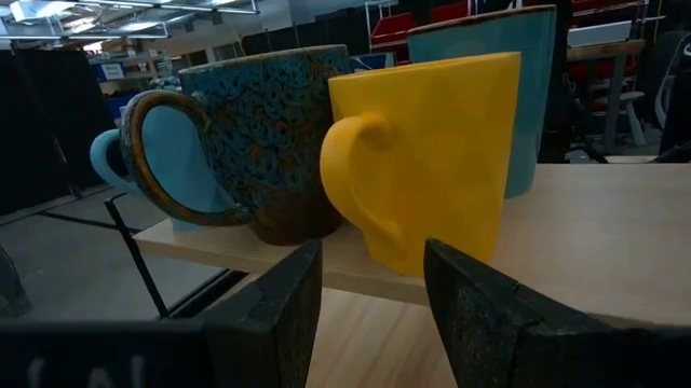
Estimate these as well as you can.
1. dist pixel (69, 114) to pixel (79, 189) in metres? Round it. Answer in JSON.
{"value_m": 0.7}
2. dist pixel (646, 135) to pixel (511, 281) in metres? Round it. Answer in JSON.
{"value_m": 3.1}
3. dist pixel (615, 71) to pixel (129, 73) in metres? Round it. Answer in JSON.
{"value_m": 4.9}
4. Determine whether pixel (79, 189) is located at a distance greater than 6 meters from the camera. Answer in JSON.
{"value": false}
